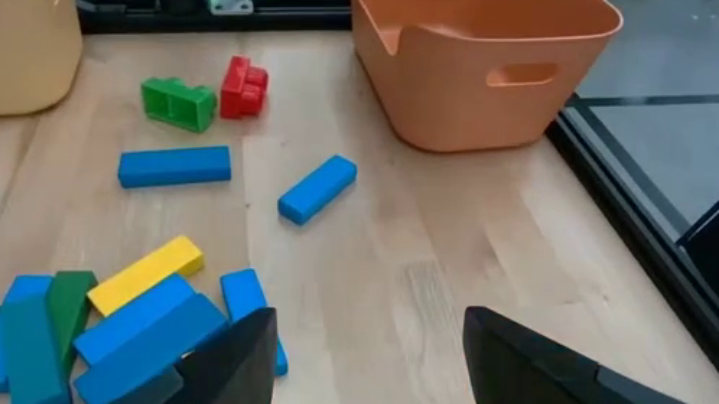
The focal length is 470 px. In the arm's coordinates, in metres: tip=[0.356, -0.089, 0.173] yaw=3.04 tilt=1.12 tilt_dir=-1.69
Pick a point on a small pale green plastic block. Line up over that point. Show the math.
Small pale green plastic block: pixel (181, 106)
Where the gripper would land: below the picture
Gap right in the picture: about -0.140 m
Gap up in the picture: about 0.322 m
Picture right, in the arm's axes = (cos(yaw), sin(yaw)) = (cos(3.04), sin(3.04)) = (-0.995, 0.101)
Picture up, in the arm's axes = (-sin(yaw), cos(yaw)) = (-0.101, -0.995)
Move = gap right * picture right + gap up * picture up = -0.140 * (-0.995, 0.101) + 0.322 * (-0.101, -0.995) = (0.107, -0.335) m
New position = tip + move = (0.356, -0.089) + (0.107, -0.335) = (0.463, -0.424) m
Distance to move = sqrt(0.107^2 + (-0.335)^2) = 0.352 m
Lined up to begin with (within 0.02 m)? 0.352 >= 0.02, so no
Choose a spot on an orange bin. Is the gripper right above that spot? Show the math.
Orange bin: pixel (478, 49)
Where the gripper would land: below the picture
Gap right in the picture: about 0.101 m
Gap up in the picture: about 0.274 m
Picture right, in the arm's axes = (cos(yaw), sin(yaw)) = (cos(3.04), sin(3.04)) = (-0.995, 0.101)
Picture up, in the arm's axes = (-sin(yaw), cos(yaw)) = (-0.101, -0.995)
Move = gap right * picture right + gap up * picture up = 0.101 * (-0.995, 0.101) + 0.274 * (-0.101, -0.995) = (-0.128, -0.262) m
New position = tip + move = (0.356, -0.089) + (-0.128, -0.262) = (0.228, -0.351) m
Distance to move = sqrt((-0.128)^2 + (-0.262)^2) = 0.292 m
Lined up (within 0.02 m)? 0.292 >= 0.02, so no
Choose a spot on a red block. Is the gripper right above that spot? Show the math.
Red block: pixel (244, 84)
Where the gripper would land: below the picture
Gap right in the picture: about -0.085 m
Gap up in the picture: about 0.355 m
Picture right, in the arm's axes = (cos(yaw), sin(yaw)) = (cos(3.04), sin(3.04)) = (-0.995, 0.101)
Picture up, in the arm's axes = (-sin(yaw), cos(yaw)) = (-0.101, -0.995)
Move = gap right * picture right + gap up * picture up = -0.085 * (-0.995, 0.101) + 0.355 * (-0.101, -0.995) = (0.049, -0.362) m
New position = tip + move = (0.356, -0.089) + (0.049, -0.362) = (0.405, -0.451) m
Distance to move = sqrt(0.049^2 + (-0.362)^2) = 0.365 m
Lined up (within 0.02 m)? 0.365 >= 0.02, so no
